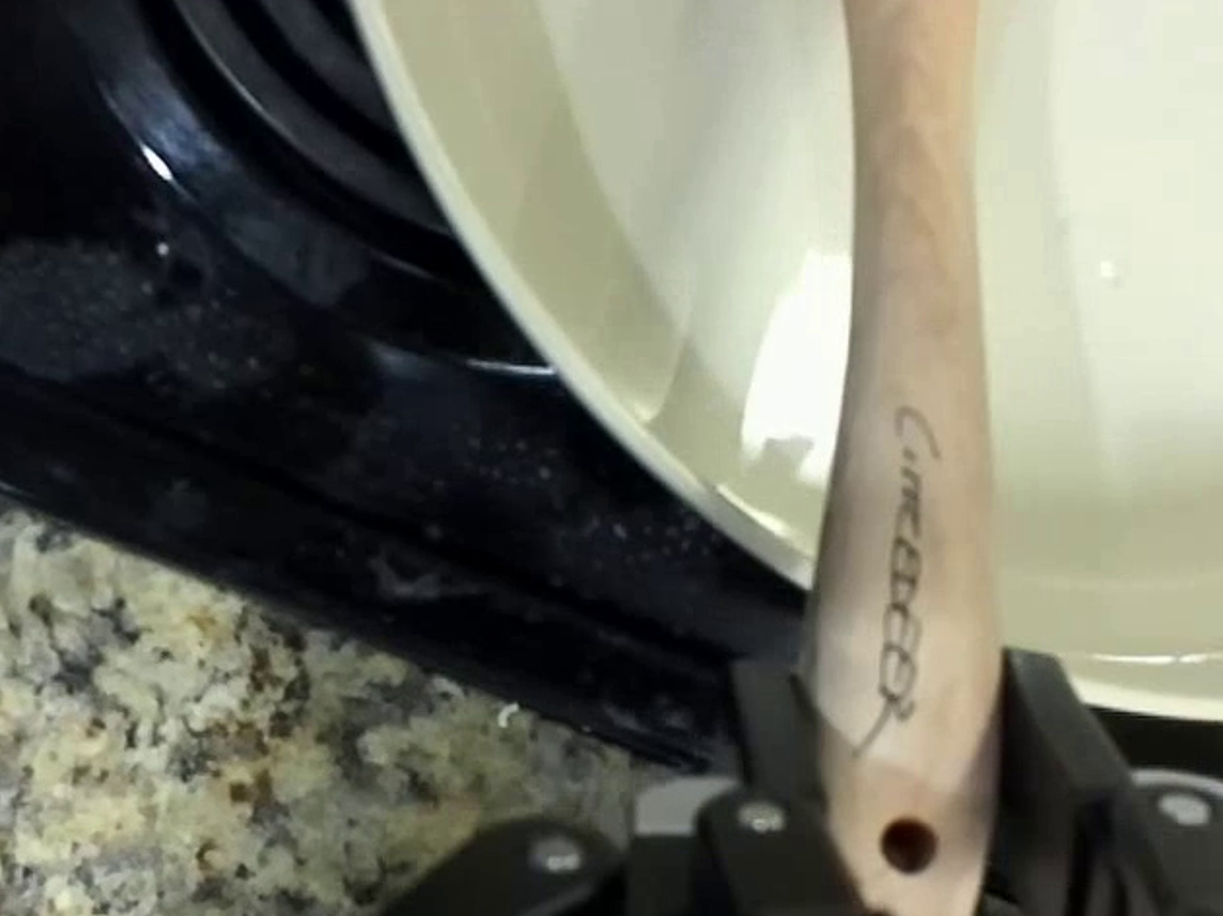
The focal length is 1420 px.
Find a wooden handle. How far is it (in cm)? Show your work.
Location: (907, 662)
Opposite edges: (837, 455), (989, 455)
Apparent size = 989 - 837 = 152 px
Physical size ≈ 1.9 cm
Distance = focal length × physical size / apparent size = 1420 × 1.9 / 152 = 17.8 cm
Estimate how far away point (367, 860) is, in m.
0.303
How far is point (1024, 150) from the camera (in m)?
0.258
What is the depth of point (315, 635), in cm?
30.1
